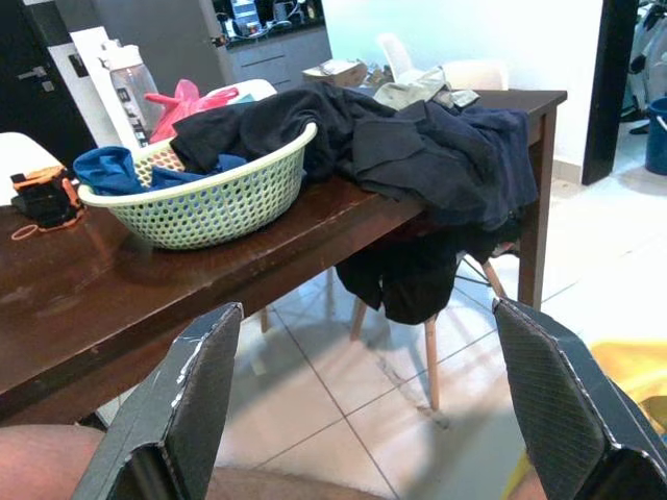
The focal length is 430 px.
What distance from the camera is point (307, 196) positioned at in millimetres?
582

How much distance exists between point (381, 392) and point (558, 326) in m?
1.112

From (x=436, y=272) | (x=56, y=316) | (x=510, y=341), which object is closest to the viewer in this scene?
(x=510, y=341)

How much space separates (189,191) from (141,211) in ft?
0.216

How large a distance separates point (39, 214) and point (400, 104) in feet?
1.997

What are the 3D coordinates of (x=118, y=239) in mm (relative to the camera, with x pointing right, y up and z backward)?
(-303, 15, -579)

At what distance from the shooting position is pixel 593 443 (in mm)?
67

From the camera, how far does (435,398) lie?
1048 millimetres

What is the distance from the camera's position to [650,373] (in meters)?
0.398

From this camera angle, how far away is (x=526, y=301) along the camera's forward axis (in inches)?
40.02

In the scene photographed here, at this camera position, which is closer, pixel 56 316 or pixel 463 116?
pixel 56 316

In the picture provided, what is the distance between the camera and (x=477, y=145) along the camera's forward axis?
61.9 cm

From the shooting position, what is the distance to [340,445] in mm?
1015

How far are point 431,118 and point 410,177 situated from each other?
15.6cm

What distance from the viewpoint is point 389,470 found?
94.0 cm

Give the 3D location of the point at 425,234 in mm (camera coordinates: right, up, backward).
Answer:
(180, 30, -858)

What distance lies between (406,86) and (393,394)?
0.780 meters

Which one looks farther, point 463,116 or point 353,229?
point 463,116

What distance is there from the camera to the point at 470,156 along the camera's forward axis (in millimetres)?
618

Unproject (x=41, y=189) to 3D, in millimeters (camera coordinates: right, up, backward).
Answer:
(-462, 95, -651)

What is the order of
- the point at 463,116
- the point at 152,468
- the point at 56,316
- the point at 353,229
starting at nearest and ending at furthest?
the point at 152,468
the point at 56,316
the point at 353,229
the point at 463,116

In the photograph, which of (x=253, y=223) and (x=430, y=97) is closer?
(x=253, y=223)

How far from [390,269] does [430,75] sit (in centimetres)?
38.7
